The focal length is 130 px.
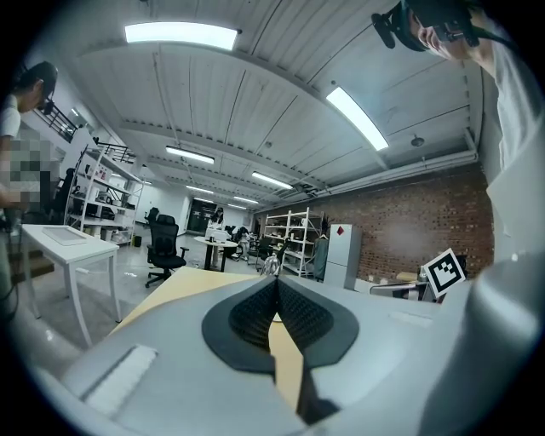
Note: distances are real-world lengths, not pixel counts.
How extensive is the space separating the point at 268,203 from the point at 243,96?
4440 millimetres

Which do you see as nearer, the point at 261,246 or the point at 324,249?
the point at 324,249

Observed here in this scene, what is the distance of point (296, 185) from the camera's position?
420.6cm

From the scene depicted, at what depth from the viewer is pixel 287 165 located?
3.191 m

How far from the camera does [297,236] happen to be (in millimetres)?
4345

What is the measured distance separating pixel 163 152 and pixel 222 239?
131.46 inches

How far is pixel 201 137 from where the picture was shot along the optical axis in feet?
7.633

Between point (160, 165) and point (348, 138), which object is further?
point (160, 165)

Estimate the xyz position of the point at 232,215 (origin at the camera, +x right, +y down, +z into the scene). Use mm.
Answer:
(-1860, 87, 5591)

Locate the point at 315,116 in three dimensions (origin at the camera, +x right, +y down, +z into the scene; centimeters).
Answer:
(61.6, -146.8, 160.3)

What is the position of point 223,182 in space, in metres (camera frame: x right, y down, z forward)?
(-2.044, -1.260, 4.883)

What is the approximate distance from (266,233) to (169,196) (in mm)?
4705

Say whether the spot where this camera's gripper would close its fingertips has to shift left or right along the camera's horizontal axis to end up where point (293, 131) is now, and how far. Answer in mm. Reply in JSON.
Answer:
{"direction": "right", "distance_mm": 326}

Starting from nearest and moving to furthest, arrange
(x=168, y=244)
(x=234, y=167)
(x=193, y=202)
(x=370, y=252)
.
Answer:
(x=168, y=244) → (x=370, y=252) → (x=234, y=167) → (x=193, y=202)

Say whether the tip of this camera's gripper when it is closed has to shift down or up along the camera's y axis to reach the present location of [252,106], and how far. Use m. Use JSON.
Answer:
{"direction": "up", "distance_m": 1.678}

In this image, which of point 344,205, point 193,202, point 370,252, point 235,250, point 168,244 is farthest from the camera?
point 193,202

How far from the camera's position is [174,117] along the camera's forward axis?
5.694 ft

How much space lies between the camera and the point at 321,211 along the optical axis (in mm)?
3920

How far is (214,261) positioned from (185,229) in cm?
316.9

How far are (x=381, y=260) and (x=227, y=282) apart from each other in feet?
9.421

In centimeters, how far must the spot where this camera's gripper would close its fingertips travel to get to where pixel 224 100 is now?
235.1

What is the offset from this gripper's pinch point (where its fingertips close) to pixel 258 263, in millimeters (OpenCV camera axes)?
(-527, 1569, 3892)

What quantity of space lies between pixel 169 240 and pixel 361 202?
4126 millimetres

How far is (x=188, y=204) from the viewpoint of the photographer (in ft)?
16.964

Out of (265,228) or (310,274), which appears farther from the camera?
(265,228)

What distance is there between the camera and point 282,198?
209.16 inches

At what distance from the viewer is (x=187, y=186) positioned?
190.39 inches
